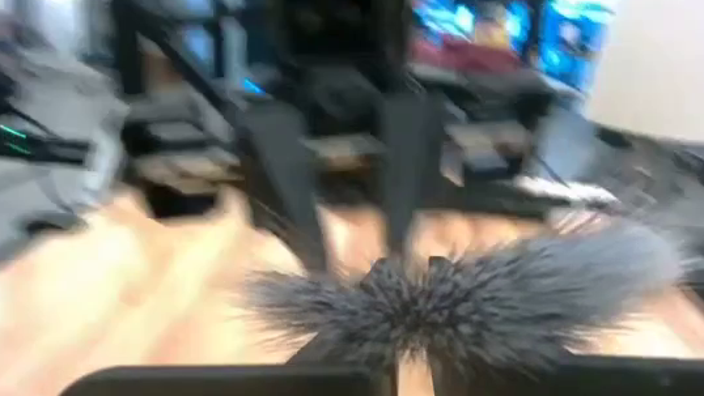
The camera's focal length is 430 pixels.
### So how far away from us is the point at <37, 299> in this picture?
369mm

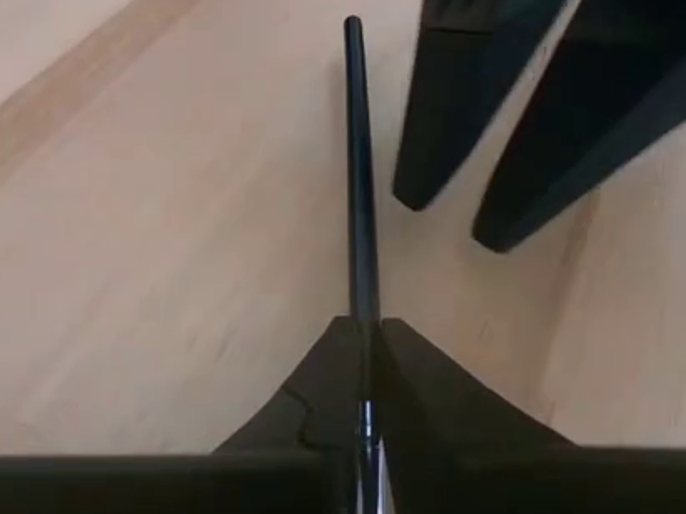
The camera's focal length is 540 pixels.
### So how far away from us is the point at <421, 366> in this picture?
83mm

